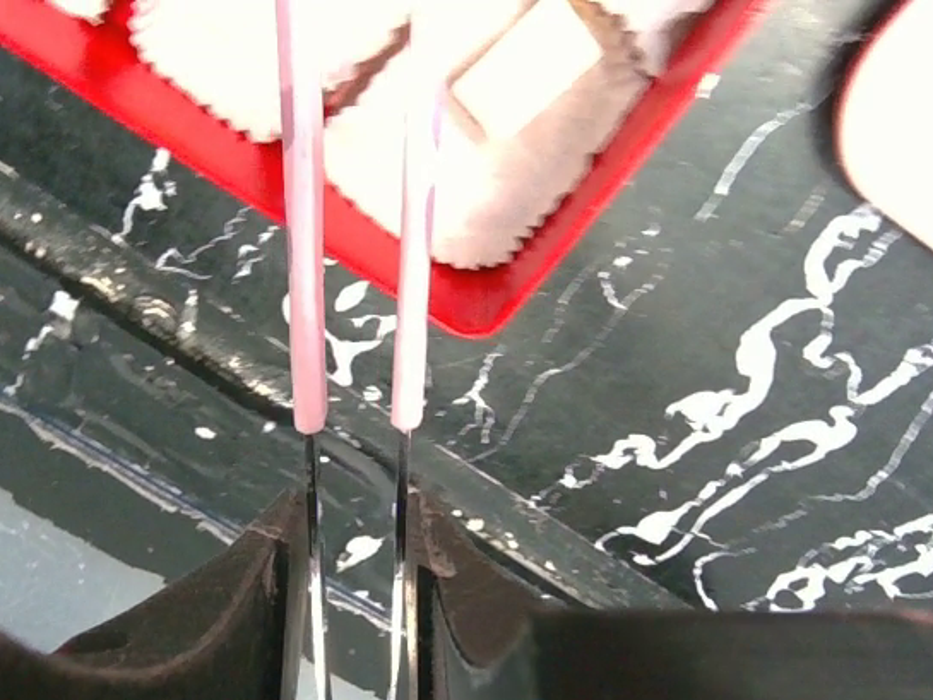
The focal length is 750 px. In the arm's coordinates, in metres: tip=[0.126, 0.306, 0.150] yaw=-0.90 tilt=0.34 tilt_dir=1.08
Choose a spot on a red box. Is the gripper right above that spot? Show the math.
Red box: pixel (83, 52)
Where the gripper would land: (422, 266)
Gap right in the picture ≈ -0.092 m
Gap up in the picture ≈ 0.072 m
Picture right, in the arm's axes = (cos(yaw), sin(yaw)) = (cos(-0.90), sin(-0.90)) = (0.622, -0.783)
Picture up, in the arm's axes = (-sin(yaw), cos(yaw)) = (0.783, 0.622)
Move = gap right × picture right + gap up × picture up = -0.092 × (0.622, -0.783) + 0.072 × (0.783, 0.622) = (-0.001, 0.117) m
New position = tip + move = (0.126, 0.306) + (-0.001, 0.117) = (0.125, 0.423) m
Length of the move = √((-0.001)² + 0.117²) = 0.117 m
Lined up (within 0.02 m)? 0.117 ≥ 0.02, so no
